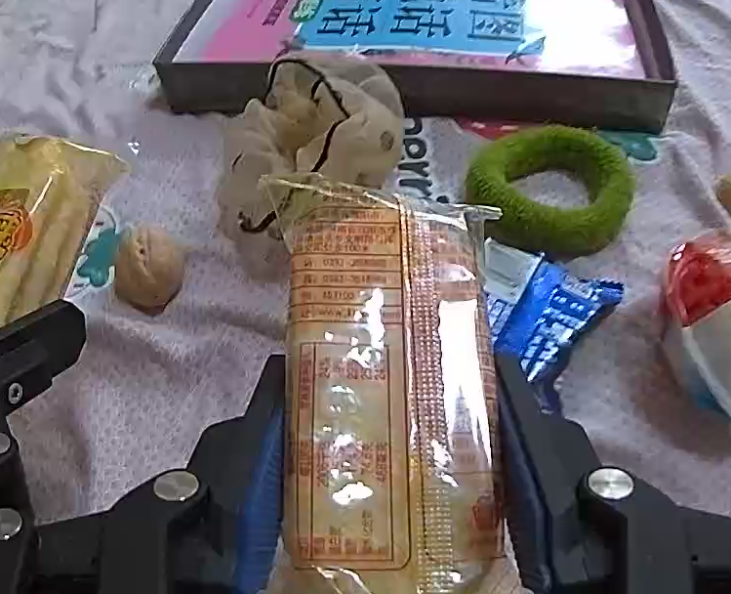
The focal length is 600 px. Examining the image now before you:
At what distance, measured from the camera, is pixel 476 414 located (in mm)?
102

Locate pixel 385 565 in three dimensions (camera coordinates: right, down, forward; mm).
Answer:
(3, 43, 90)

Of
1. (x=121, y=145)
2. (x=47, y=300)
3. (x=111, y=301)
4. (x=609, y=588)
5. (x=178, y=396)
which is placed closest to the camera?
(x=609, y=588)

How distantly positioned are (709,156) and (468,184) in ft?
0.46

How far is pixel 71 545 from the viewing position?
0.07m

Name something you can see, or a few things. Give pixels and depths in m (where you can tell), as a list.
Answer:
- beige scrunchie (322, 130)
- pink booklet (450, 13): 0.371 m
- green ring (548, 184)
- blue wrapper (548, 316): 0.204 m
- dark shallow box (532, 97): 0.295 m

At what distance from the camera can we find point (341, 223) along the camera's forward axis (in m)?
0.12

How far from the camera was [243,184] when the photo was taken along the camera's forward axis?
0.855 feet

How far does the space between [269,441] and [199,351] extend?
6.00 inches

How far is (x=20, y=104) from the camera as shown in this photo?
35.1 centimetres

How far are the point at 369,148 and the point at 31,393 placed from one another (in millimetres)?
161

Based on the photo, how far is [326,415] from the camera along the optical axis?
0.10 metres

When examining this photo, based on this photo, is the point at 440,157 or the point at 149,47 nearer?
the point at 440,157

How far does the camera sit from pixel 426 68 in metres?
0.29

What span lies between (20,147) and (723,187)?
0.29 metres

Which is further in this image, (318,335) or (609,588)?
(318,335)

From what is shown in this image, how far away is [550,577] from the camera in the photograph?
67 mm

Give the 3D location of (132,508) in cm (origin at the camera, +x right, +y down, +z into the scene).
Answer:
(-3.2, 2.9, 7.4)
